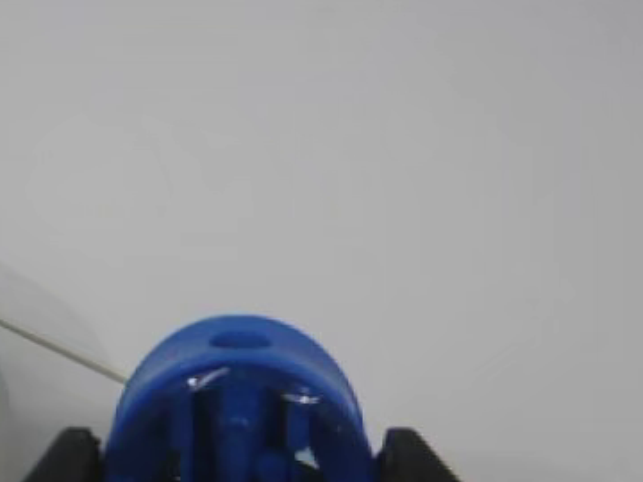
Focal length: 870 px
pixel (558, 197) depth from viewpoint: 47.3 centimetres
distance between pixel (558, 197) and pixel (13, 175): 27.6 centimetres
pixel (354, 206) camera range: 43.5 centimetres
deeper of pixel (59, 227) and pixel (274, 465): Pixel (59, 227)
pixel (193, 224) distance from viewpoint: 40.1 centimetres
pixel (13, 175) depth from viewpoint: 40.2 centimetres
